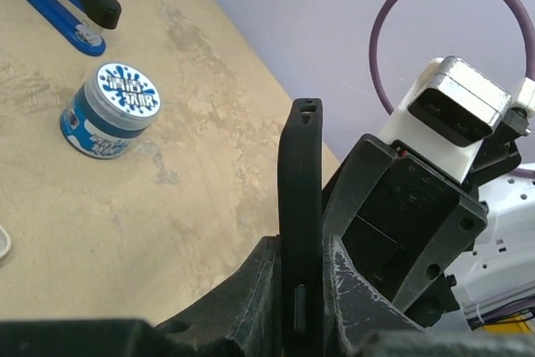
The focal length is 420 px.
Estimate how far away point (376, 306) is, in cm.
8.4
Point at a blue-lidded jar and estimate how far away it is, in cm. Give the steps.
Location: (110, 113)
Edges: (76, 147), (143, 75)
Apparent size = √((143 - 76)² + (147 - 75)²) = 98 px
Real size ≈ 8.9 cm
Depth = focal length × real size / apparent size = 420 × 8.9 / 98 = 38.1 cm
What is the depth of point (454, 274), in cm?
45.4
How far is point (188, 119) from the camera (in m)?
0.52
